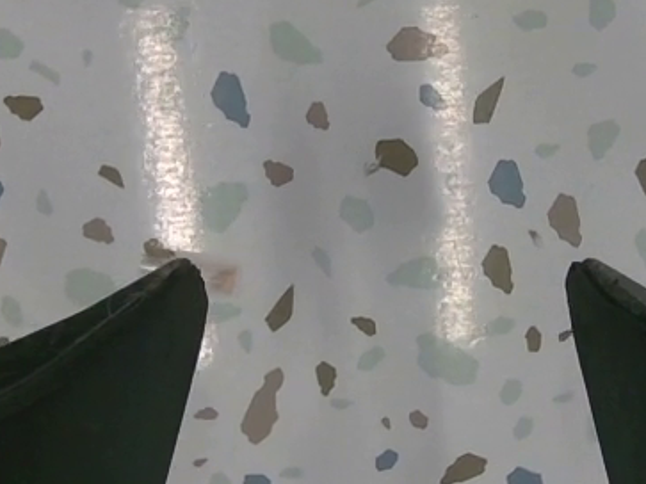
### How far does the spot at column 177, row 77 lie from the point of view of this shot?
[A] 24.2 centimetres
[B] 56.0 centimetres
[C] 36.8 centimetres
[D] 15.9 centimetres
A

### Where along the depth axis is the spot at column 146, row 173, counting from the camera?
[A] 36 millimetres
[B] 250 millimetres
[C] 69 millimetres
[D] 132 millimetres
B

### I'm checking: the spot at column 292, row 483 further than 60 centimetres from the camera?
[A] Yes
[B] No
B

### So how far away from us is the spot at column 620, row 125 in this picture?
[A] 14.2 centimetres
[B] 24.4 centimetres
B

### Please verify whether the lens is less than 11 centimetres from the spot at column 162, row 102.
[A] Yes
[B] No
B

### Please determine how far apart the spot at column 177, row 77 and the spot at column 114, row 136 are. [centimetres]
3.0 centimetres

